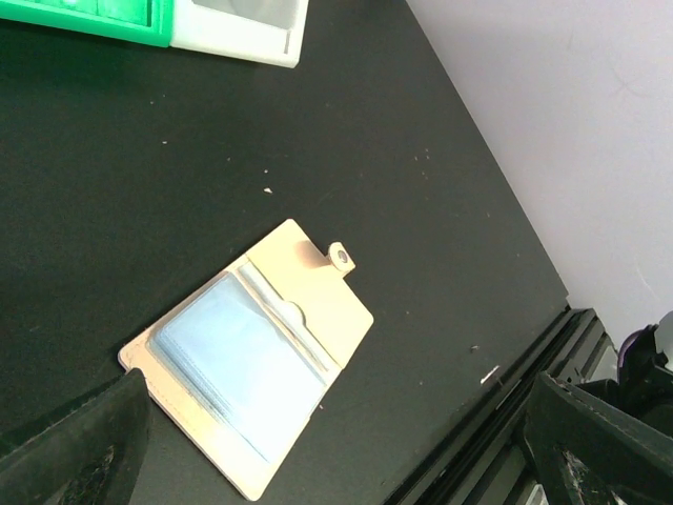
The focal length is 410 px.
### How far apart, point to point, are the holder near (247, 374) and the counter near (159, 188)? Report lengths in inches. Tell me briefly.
Approximately 5.0 inches.

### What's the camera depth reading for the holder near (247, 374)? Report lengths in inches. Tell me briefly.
Close to 9.2 inches.

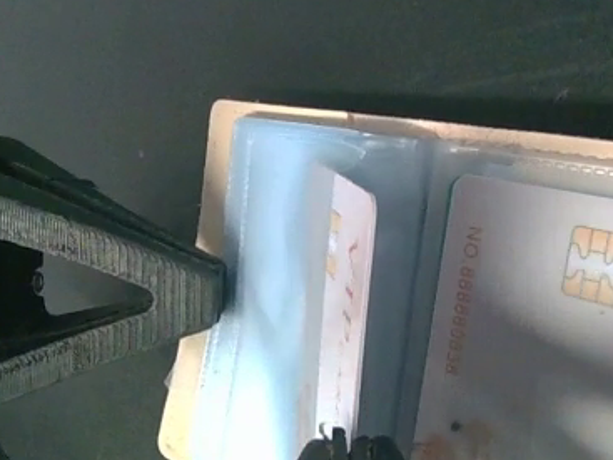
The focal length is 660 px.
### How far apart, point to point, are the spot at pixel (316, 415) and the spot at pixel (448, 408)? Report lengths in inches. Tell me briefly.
Approximately 1.1 inches.

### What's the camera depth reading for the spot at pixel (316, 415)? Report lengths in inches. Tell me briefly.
Close to 5.1 inches.

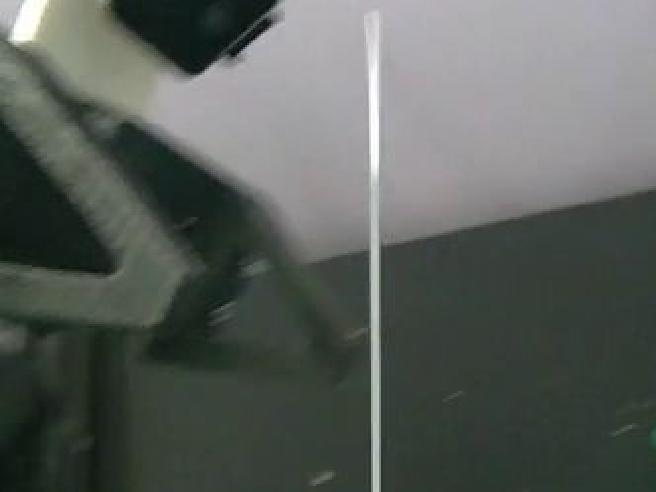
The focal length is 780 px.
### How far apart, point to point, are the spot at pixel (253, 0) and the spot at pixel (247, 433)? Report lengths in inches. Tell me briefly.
Approximately 14.3 inches.

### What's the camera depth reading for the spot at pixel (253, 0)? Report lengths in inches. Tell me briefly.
Close to 8.9 inches.

